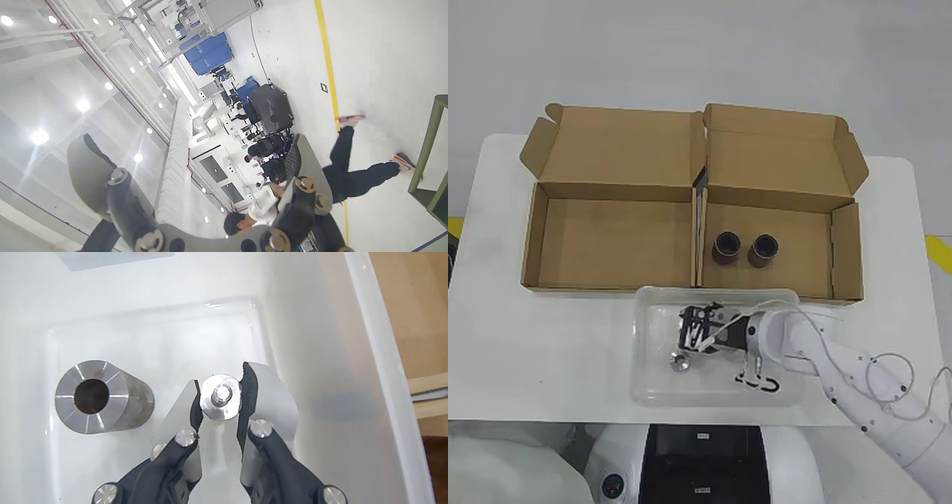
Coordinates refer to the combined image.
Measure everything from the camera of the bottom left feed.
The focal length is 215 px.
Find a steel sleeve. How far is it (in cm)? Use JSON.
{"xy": [101, 402], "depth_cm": 11.2}
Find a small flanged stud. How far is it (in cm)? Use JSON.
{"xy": [220, 398], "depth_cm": 11.4}
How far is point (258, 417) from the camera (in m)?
0.097
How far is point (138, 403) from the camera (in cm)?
12.2
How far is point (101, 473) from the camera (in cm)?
14.7
